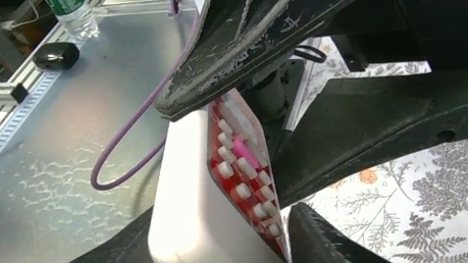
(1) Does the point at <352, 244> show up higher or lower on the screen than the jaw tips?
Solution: lower
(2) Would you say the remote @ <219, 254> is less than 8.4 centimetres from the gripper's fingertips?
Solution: yes
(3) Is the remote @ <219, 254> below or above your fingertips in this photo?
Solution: below
